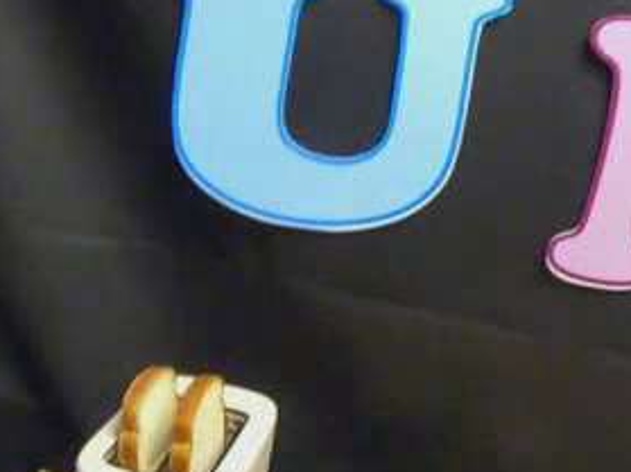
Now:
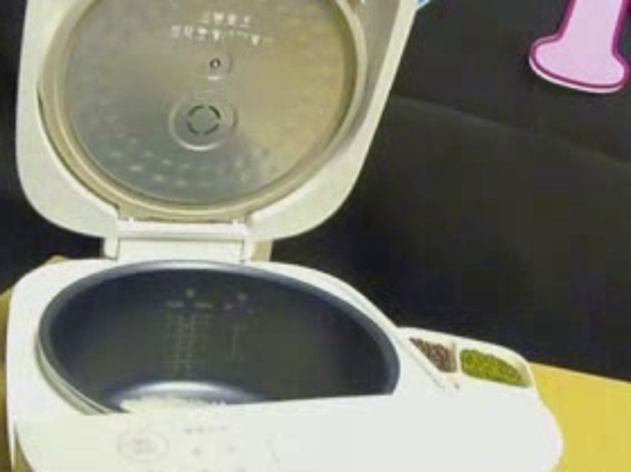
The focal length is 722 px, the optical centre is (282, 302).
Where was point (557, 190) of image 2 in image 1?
[577, 397]
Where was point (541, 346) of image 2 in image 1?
out of view
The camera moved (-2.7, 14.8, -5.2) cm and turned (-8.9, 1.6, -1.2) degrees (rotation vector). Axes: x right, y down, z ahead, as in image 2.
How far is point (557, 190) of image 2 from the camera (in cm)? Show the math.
In image 1: (577, 397)
Lens distortion: too large to triangulate
Depth by eye ≈ 75.2 cm
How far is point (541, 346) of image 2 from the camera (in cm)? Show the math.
In image 1: out of view, so can't triangulate
Depth by eye ≈ 82.8 cm
